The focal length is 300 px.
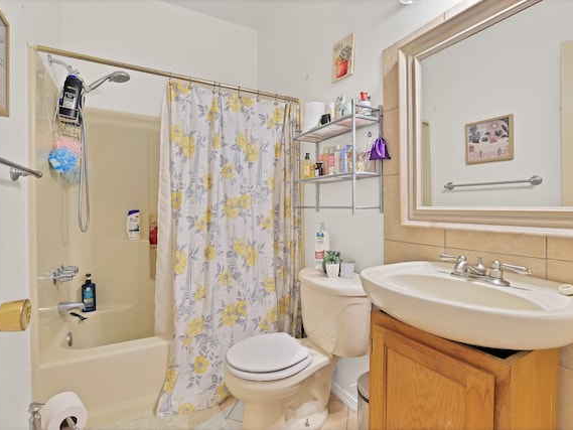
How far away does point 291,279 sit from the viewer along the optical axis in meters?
2.04

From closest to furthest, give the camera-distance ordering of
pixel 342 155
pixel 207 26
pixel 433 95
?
pixel 433 95, pixel 342 155, pixel 207 26

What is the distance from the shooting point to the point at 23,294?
1141mm

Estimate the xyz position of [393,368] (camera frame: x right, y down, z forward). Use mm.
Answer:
(342, 492, 974)

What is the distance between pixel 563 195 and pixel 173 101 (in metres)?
1.75

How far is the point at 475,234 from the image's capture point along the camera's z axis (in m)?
1.12

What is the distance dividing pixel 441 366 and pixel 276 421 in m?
0.92

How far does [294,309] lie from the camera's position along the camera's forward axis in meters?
2.05

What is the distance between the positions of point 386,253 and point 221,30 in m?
2.31

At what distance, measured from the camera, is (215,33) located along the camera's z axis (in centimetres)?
250

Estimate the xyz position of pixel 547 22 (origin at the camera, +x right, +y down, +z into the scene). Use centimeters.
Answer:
(81, -60, 96)

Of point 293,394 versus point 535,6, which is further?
point 293,394

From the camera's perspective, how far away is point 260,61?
2.65m

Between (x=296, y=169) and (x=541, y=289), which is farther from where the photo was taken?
(x=296, y=169)

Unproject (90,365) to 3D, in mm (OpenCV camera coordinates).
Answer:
(-990, 756, 1463)

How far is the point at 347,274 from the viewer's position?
1.54m

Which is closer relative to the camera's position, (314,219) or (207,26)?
(314,219)

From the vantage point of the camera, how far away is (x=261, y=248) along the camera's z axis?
1923mm

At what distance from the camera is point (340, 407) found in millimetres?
1719

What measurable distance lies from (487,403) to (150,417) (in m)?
1.62

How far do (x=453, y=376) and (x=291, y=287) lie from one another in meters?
1.32

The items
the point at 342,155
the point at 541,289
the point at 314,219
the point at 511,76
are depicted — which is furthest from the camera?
the point at 314,219

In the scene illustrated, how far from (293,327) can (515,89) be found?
5.68 feet
